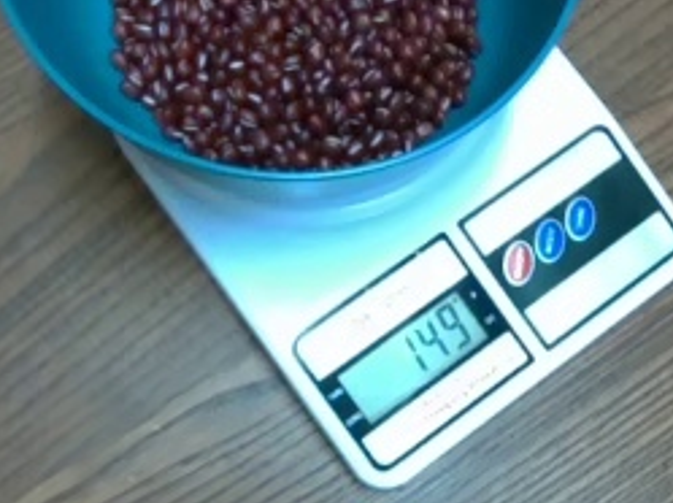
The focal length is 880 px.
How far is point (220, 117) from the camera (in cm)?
27.7
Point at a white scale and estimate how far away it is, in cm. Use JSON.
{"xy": [422, 282], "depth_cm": 30.5}
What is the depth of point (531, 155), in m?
0.32
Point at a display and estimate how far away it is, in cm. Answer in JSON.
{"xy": [441, 336], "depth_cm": 30.6}
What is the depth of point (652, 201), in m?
0.32
